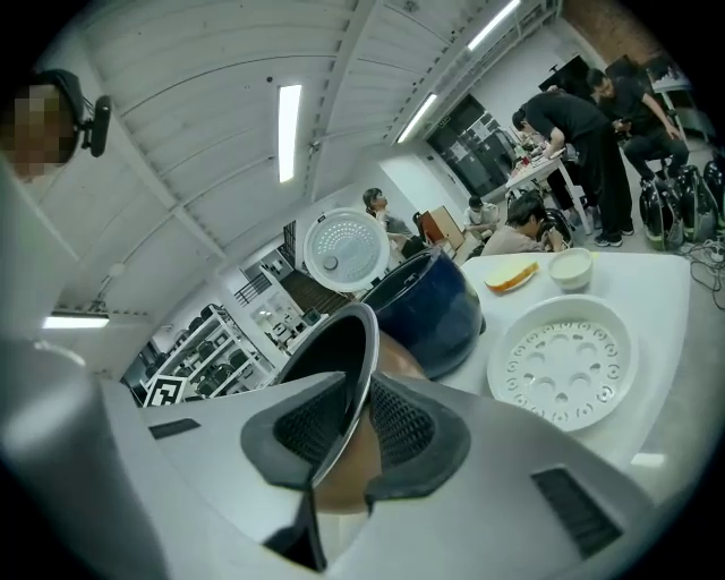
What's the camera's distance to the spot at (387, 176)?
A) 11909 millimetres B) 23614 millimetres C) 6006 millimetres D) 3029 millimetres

D)

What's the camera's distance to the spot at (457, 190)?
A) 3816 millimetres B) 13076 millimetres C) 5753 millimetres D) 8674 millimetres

A)

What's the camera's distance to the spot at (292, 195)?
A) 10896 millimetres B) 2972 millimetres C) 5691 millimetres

B)

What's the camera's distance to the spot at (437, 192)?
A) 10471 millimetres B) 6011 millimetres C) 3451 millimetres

C)

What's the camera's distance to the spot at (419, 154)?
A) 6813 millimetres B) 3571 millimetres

B)

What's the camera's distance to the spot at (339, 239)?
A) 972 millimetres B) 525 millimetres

B)

